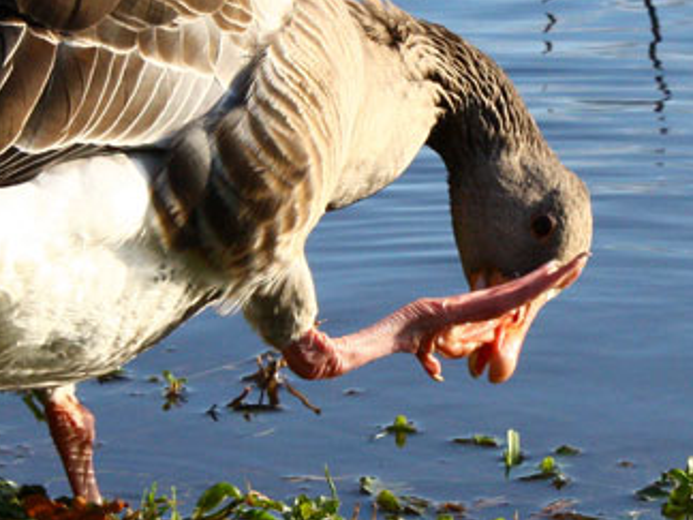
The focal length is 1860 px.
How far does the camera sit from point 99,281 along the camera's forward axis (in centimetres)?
430

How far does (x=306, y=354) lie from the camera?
5.38 metres

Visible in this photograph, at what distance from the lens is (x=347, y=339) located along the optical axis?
17.7 ft

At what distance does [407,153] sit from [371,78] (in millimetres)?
405

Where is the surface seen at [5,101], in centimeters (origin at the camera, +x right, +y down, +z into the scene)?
(-75, -35, 409)

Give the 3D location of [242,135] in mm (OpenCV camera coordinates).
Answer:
(-250, -299, 4485)

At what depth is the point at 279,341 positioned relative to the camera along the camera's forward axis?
211 inches

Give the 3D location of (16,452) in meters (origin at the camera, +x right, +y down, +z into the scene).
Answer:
(-0.97, 0.57, 5.51)

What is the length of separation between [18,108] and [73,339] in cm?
60

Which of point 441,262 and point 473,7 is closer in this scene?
point 441,262

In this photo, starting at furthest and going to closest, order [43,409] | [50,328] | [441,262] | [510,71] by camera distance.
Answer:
[510,71] → [441,262] → [43,409] → [50,328]

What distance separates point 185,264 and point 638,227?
3.03 metres

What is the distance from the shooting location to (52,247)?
4.14 m

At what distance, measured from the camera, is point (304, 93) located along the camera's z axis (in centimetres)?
468

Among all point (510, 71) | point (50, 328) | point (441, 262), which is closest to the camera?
point (50, 328)

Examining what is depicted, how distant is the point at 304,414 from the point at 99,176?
1.81 metres

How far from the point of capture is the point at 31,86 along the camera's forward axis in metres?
4.14

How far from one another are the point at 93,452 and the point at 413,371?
1.39 metres

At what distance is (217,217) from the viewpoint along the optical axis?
4493 millimetres

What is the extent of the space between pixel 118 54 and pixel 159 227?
1.40ft

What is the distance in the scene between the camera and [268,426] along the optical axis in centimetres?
576

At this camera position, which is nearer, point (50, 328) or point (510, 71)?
point (50, 328)

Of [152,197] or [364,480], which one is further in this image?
[364,480]
